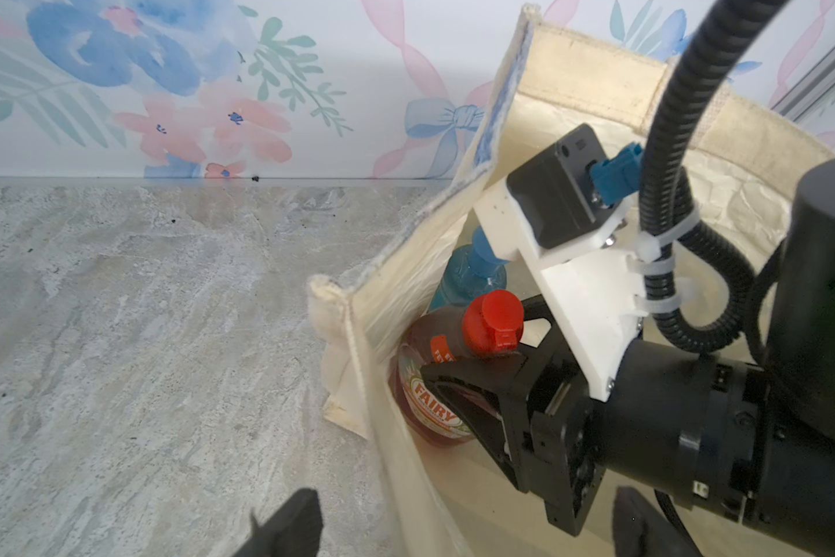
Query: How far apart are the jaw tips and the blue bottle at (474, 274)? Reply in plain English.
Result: Right now, the blue bottle at (474, 274) is 7 inches from the gripper tips.
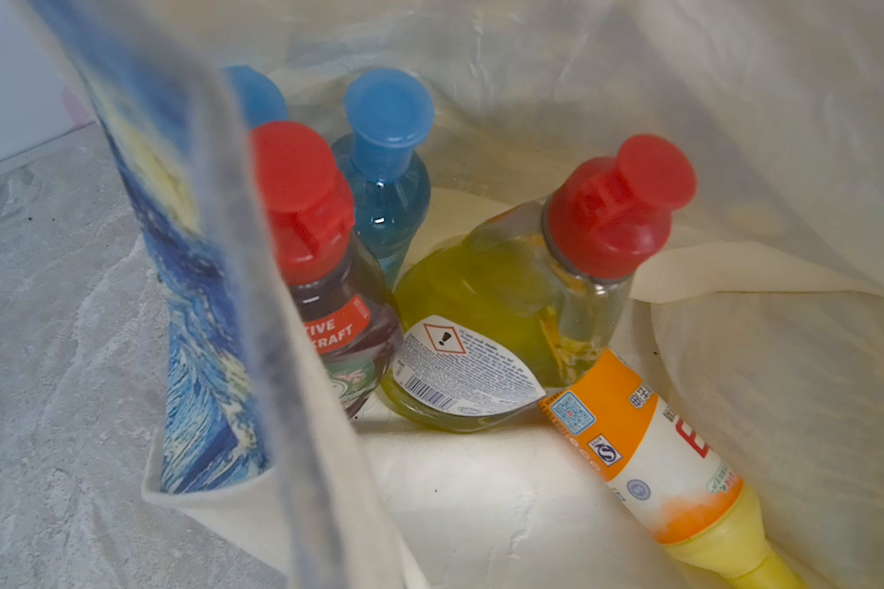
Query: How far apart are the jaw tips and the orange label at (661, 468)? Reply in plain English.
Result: Right now, the orange label at (661, 468) is 8 inches from the gripper tips.
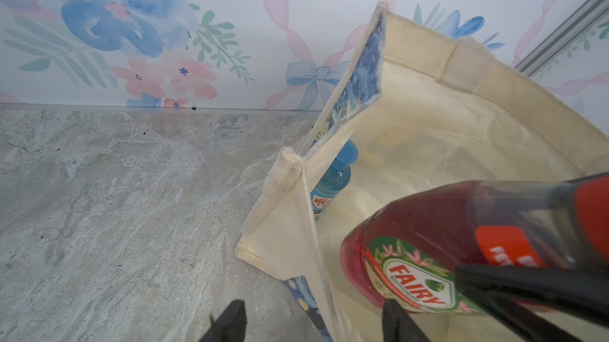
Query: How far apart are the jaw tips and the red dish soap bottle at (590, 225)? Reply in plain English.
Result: Right now, the red dish soap bottle at (590, 225) is 4 inches from the gripper tips.
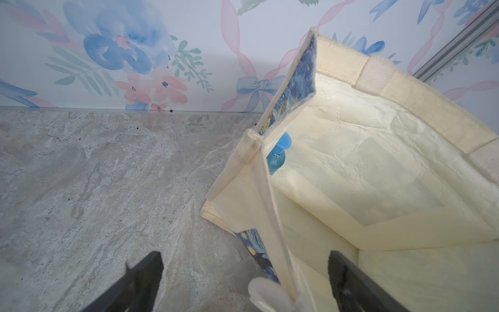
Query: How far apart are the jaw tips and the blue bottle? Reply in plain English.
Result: Right now, the blue bottle is 8 inches from the gripper tips.
